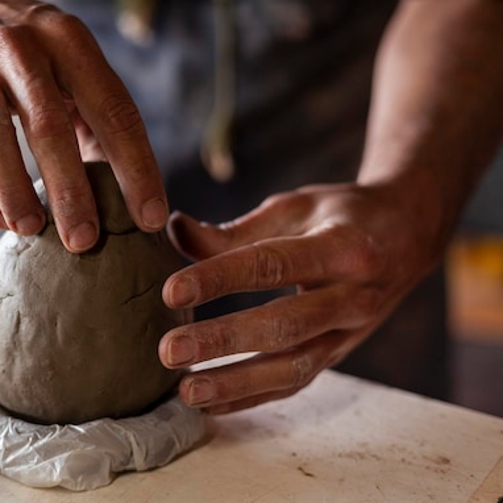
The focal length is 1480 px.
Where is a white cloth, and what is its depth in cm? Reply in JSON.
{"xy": [67, 441], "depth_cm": 93.8}
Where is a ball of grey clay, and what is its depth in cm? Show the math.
Pixel: (77, 317)
Edge pixels: (29, 418), (124, 202)
Apparent size = sqrt((124 - 29)^2 + (418 - 202)^2) = 236 px
Physical size: about 15.3 cm
Distance from the camera = focal length * physical size / apparent size = 1480 * 15.3 / 236 = 95.9 cm
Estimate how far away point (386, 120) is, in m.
1.135
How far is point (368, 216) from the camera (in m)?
1.016
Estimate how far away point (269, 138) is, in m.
1.312
